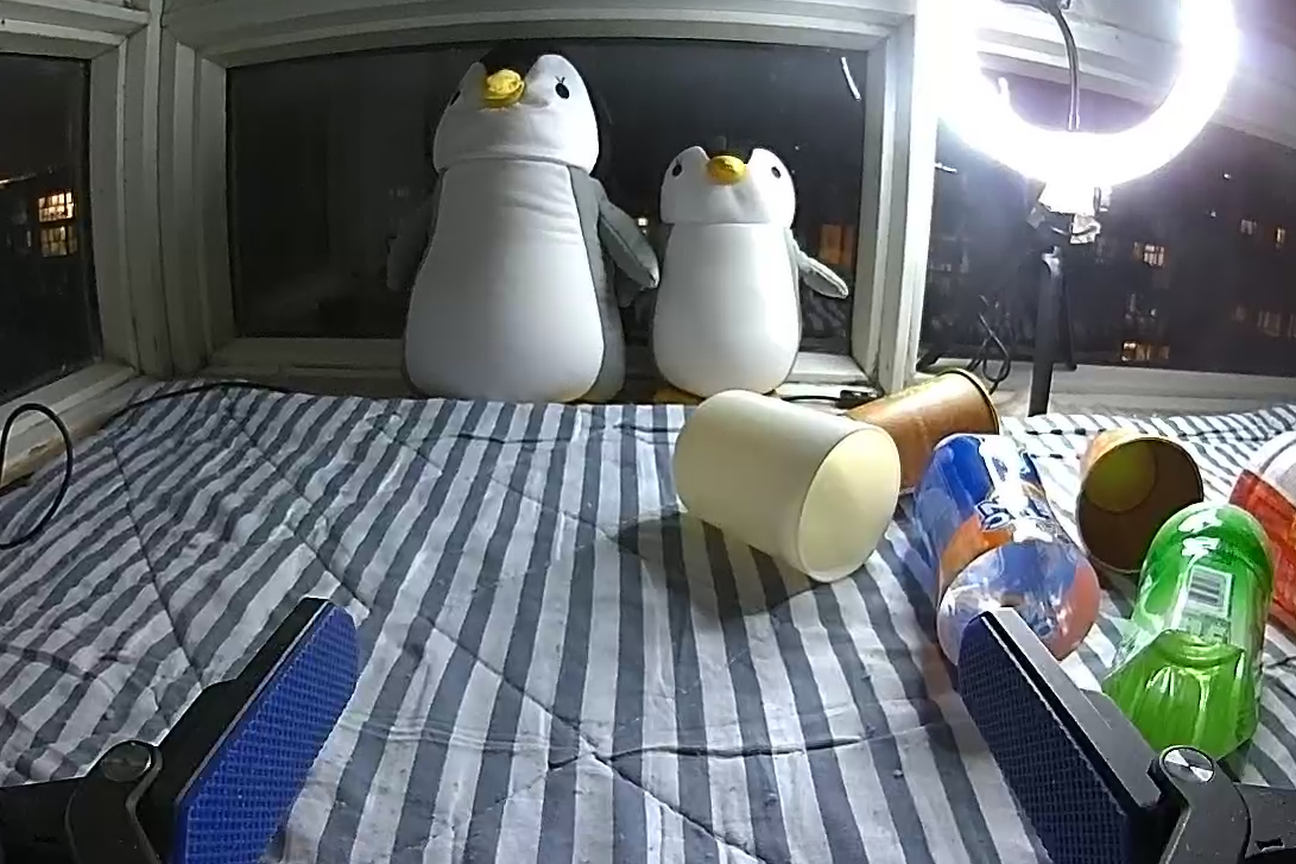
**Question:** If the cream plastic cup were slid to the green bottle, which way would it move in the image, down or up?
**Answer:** Down

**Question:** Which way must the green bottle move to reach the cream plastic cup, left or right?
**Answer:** Left

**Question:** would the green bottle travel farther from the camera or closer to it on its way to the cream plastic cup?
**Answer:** Farther

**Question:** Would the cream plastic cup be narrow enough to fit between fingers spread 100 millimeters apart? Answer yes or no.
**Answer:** Yes

